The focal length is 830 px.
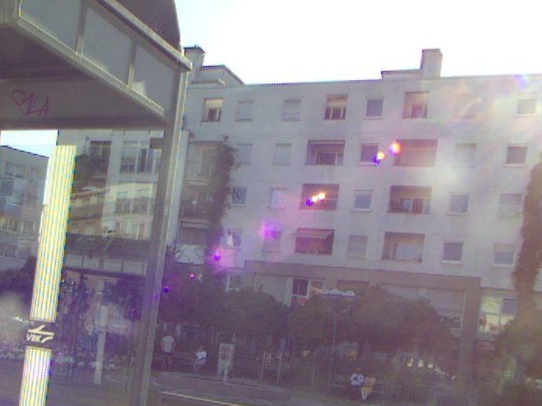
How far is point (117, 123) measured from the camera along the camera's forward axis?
426 centimetres

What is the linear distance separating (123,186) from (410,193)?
1958 centimetres

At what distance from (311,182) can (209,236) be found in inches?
295

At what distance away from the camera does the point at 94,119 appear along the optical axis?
4.37 metres

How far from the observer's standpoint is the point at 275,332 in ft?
157

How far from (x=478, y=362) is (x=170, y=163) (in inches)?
2249

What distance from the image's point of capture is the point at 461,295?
170 ft

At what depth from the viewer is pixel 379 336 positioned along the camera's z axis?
150 feet

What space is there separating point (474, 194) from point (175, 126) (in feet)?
164

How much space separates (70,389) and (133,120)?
1351 centimetres

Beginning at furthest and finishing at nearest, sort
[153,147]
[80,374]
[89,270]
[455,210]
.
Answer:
[455,210]
[89,270]
[80,374]
[153,147]

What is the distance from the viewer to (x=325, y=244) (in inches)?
2177

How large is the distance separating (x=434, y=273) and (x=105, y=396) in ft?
126

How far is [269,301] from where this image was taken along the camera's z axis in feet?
161

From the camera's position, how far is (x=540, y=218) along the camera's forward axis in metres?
50.8

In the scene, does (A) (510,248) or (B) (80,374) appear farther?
(A) (510,248)

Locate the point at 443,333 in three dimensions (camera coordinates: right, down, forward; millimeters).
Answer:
(8805, 6644, 45169)

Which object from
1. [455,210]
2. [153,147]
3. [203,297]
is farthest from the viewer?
[455,210]

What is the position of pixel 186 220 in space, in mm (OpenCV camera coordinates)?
(-5890, 1120, 57934)

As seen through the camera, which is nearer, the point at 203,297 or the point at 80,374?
the point at 80,374

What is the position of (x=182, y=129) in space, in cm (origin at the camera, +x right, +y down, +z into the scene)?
(-45, -35, 421)

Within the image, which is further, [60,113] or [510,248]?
[510,248]

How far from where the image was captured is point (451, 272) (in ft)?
171
